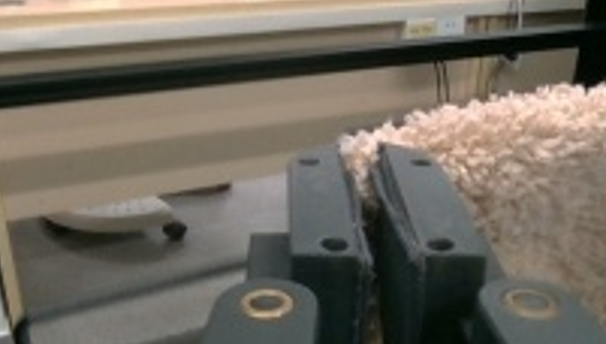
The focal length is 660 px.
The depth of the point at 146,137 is 136 centimetres.
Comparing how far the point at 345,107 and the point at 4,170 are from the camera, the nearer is the point at 4,170.
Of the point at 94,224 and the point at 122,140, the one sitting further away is the point at 94,224.
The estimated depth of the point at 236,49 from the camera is 134 centimetres.
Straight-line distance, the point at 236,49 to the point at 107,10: 27 centimetres.
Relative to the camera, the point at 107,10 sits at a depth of 121 centimetres.
